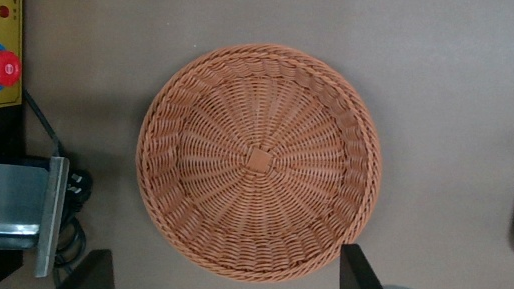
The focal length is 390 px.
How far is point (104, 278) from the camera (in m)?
0.136
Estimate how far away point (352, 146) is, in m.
0.479
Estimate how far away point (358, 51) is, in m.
0.491
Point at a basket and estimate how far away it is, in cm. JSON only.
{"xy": [259, 154], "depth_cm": 50.1}
